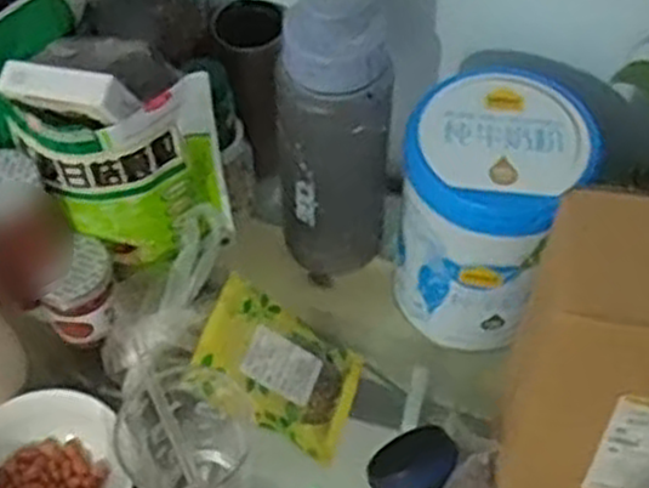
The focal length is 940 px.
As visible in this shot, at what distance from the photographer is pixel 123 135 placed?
2.061 feet

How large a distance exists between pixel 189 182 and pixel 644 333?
0.36 m

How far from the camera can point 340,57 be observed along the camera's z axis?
1.959ft

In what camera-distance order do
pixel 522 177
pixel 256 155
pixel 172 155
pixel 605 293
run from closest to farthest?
pixel 605 293 < pixel 522 177 < pixel 172 155 < pixel 256 155

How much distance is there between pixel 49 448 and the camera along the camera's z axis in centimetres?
69.1

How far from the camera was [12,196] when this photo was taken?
66.0 centimetres

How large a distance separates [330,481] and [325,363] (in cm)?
36.0

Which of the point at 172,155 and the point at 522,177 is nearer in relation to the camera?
the point at 522,177

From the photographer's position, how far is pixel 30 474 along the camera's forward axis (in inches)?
26.70

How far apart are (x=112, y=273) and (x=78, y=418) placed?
0.12 metres

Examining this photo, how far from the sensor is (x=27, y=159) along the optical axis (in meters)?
0.66

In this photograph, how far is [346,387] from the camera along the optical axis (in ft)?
2.42

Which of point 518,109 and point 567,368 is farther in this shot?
point 518,109

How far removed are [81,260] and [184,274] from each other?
83 millimetres

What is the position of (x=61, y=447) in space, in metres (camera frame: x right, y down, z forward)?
(-0.193, 0.149, 0.693)

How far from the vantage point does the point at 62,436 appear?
0.69 metres

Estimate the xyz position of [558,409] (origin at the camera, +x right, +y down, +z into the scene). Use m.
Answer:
(0.133, 0.094, 0.537)

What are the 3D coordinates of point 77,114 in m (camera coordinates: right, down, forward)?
(-0.164, -0.085, 0.620)

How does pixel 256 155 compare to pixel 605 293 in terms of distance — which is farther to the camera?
pixel 256 155

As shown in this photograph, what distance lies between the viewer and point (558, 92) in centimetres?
65.3

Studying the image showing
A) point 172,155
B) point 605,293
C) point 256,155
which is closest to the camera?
point 605,293

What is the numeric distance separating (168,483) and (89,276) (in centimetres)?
16.4

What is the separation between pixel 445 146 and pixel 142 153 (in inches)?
8.31
